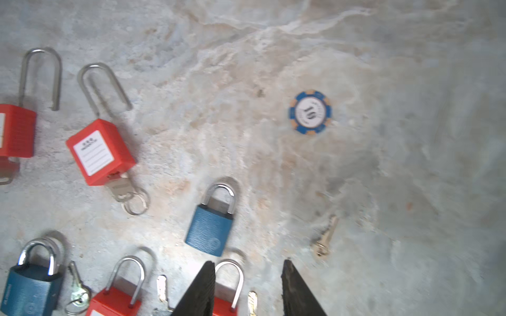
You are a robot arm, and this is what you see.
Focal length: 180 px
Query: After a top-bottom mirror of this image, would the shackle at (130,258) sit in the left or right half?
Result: Left
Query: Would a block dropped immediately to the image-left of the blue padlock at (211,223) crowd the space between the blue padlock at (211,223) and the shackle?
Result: Yes
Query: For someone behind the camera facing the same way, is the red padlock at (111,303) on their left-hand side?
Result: Yes
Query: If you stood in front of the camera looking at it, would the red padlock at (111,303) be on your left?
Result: No
